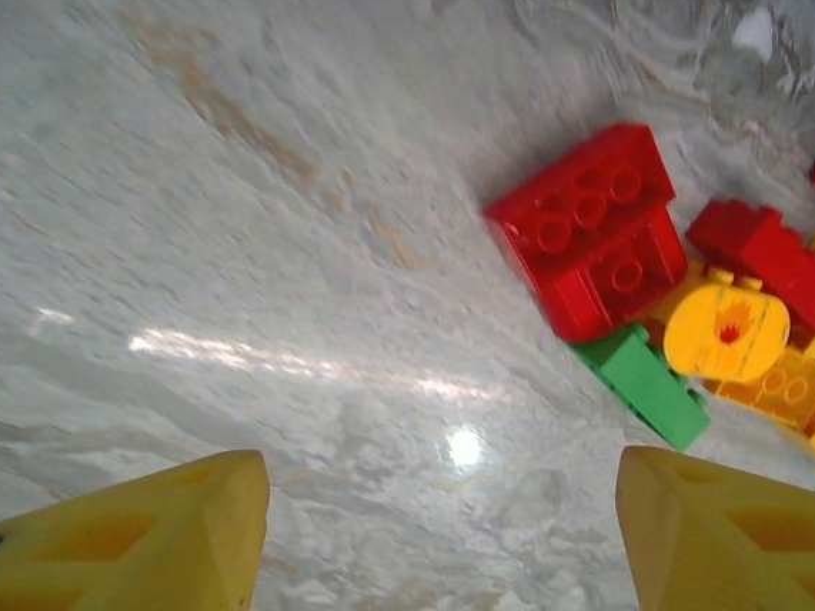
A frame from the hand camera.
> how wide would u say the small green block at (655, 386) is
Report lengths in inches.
Approximately 0.9 in
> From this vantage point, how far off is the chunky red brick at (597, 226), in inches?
Approximately 8.2 in
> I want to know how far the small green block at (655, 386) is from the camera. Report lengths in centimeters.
Approximately 21.8 cm
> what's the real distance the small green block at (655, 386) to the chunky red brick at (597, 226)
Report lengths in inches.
Approximately 2.7 in
